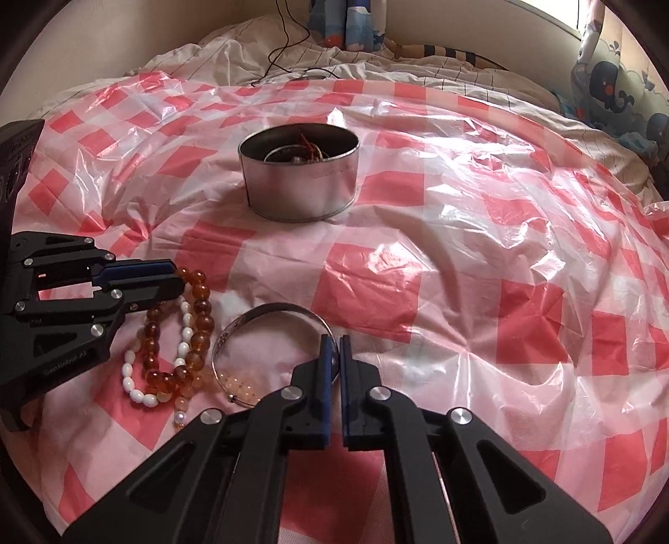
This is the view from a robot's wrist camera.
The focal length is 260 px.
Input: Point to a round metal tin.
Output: (299, 187)
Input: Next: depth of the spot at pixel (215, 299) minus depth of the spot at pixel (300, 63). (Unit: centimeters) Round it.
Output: around -39 cm
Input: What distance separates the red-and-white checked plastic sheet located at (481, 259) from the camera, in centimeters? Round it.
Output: around 15 cm
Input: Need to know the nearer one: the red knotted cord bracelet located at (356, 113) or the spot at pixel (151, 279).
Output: not in this picture
